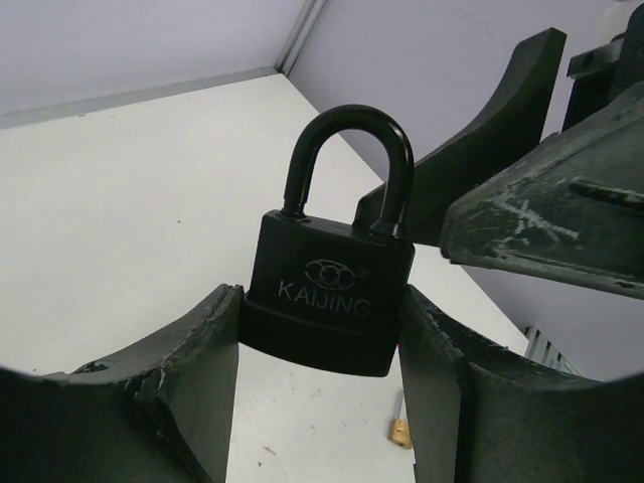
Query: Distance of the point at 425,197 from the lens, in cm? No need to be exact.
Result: The depth is 15 centimetres.
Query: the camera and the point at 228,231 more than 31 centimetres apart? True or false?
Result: true
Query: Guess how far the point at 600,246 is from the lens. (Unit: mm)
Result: It's roughly 97 millimetres from the lens.
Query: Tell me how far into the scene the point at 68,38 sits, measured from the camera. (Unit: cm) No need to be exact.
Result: Roughly 45 centimetres from the viewpoint.
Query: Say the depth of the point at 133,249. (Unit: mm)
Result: 448 millimetres.
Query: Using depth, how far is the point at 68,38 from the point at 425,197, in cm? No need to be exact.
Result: Roughly 50 centimetres in a straight line.
